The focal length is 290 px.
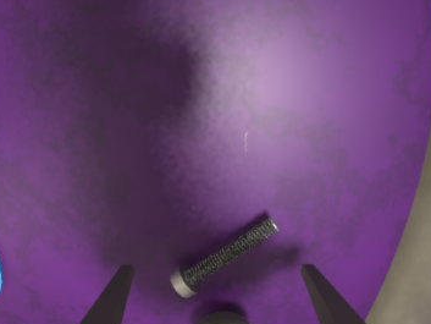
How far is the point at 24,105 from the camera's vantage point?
13.1 centimetres

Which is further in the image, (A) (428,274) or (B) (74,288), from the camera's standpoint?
(A) (428,274)

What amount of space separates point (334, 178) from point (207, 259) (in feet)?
0.275

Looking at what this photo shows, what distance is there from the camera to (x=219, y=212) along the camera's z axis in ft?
0.501

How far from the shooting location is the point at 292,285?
0.170 m

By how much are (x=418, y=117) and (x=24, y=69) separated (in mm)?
228

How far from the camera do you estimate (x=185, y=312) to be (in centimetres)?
17.2

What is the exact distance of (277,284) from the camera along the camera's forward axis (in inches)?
6.65

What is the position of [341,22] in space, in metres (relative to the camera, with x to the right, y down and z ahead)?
(0.065, -0.073, 0.128)

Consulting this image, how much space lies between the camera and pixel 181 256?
0.523ft

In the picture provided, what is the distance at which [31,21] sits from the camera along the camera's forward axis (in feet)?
0.389

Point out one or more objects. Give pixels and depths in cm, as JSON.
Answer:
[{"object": "bolt", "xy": [224, 256], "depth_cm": 14.5}]

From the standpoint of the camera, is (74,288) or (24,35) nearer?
(24,35)

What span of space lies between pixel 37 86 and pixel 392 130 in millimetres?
199

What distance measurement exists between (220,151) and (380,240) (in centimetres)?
12.4

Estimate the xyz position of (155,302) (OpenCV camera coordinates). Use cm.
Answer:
(-3.9, 9.2, 16.9)

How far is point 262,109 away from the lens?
139 mm

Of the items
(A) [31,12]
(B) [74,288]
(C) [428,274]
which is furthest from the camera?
(C) [428,274]
